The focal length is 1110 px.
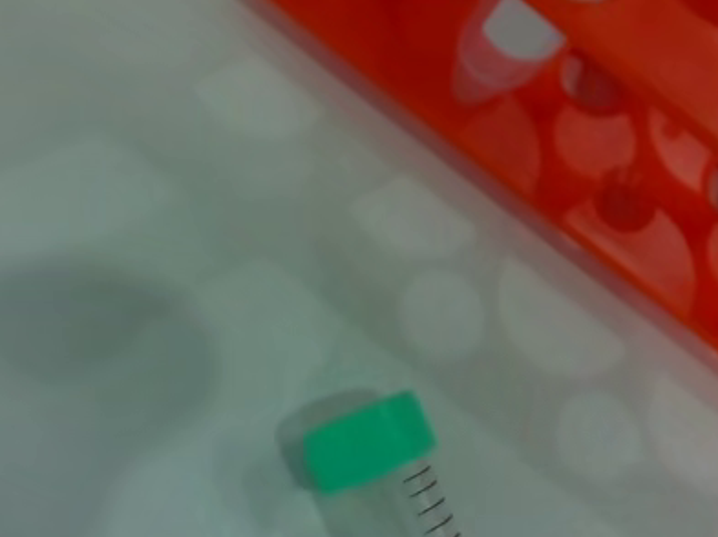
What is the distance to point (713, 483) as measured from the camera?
212 mm

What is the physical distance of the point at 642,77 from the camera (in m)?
0.167

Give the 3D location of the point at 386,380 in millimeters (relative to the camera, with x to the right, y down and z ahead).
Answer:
(5, 20, 200)

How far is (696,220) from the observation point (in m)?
0.216

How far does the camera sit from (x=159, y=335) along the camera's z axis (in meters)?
0.191

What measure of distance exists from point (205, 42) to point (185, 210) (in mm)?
33

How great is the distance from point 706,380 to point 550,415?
33 millimetres

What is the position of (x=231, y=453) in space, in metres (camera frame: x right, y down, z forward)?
(-0.022, 0.032, 0.189)

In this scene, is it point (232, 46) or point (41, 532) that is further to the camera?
point (232, 46)

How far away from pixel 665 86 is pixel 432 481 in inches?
3.04

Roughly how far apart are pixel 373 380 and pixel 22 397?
61 millimetres

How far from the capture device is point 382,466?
0.180 metres

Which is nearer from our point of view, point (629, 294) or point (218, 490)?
point (218, 490)

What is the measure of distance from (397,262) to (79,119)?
0.063 m

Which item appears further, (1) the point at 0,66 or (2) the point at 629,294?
(2) the point at 629,294

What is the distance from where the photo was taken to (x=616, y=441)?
0.209m

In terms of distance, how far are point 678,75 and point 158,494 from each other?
10.5 cm

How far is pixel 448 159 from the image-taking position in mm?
215

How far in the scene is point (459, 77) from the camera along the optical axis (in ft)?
0.658

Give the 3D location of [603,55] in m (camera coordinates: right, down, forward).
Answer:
(0.036, -0.031, 0.168)

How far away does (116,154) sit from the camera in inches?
7.76
